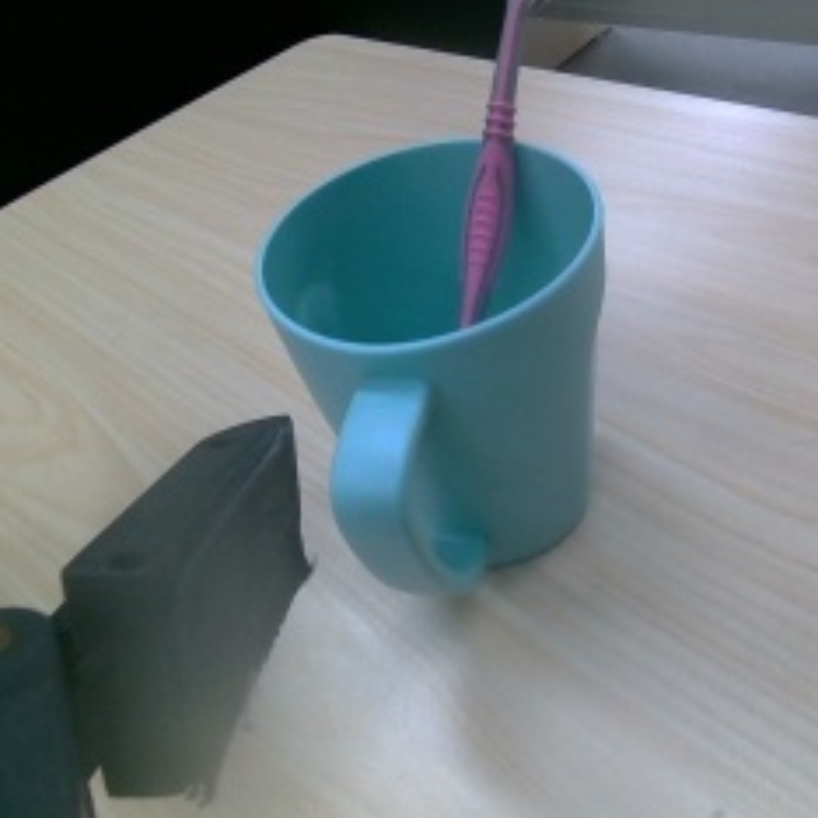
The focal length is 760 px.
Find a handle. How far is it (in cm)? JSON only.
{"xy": [424, 561], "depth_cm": 16.5}
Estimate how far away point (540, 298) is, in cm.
16.0
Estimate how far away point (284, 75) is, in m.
0.542
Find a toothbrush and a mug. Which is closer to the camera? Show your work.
Toothbrush: at (491, 194), depth ≈ 20.7 cm
Mug: at (456, 403), depth ≈ 17.0 cm
Compare the depths: 17.0 < 20.7
Closer to the camera: mug
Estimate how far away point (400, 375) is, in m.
0.161
